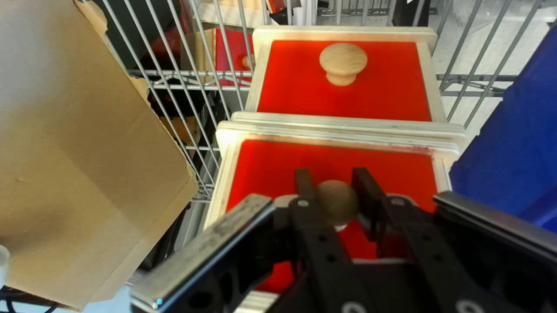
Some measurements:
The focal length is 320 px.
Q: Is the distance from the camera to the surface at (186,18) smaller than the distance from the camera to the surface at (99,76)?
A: No.
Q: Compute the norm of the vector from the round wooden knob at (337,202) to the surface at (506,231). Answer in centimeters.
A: 6.9
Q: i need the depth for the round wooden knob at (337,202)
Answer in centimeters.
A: 15.7
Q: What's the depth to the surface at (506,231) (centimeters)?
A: 10.7
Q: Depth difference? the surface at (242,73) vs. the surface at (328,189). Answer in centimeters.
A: 19.5
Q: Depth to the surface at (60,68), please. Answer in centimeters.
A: 28.2
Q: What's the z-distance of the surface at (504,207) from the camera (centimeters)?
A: 26.1
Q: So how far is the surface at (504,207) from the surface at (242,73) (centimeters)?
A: 27.9
